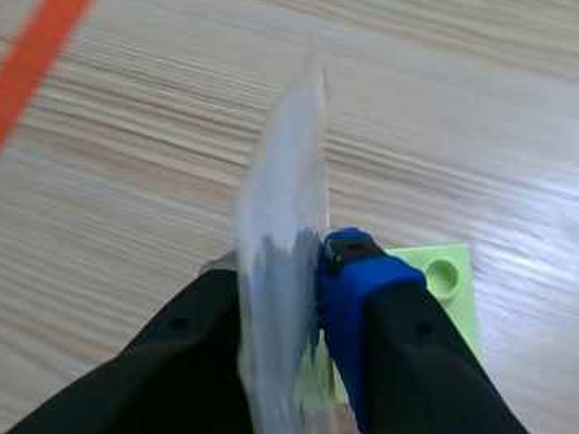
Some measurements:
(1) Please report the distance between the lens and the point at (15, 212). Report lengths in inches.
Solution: 9.6 in, roughly.
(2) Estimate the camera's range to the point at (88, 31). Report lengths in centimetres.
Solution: Somewhere near 27.3 cm.
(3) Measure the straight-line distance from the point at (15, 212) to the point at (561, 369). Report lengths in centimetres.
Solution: ~20.1 cm
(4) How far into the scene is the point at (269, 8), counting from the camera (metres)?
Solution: That's 0.271 m.
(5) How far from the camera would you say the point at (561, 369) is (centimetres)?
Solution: That's 20.5 cm.
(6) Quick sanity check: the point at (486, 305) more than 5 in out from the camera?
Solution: yes
